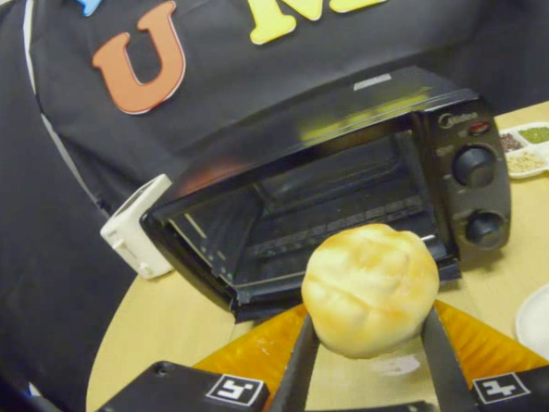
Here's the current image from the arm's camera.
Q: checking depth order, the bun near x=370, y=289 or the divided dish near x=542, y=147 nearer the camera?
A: The bun
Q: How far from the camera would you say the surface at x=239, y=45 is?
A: Approx. 63.3 centimeters
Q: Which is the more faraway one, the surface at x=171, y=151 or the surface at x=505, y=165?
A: The surface at x=171, y=151
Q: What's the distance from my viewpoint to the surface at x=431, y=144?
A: Approx. 18.7 centimeters
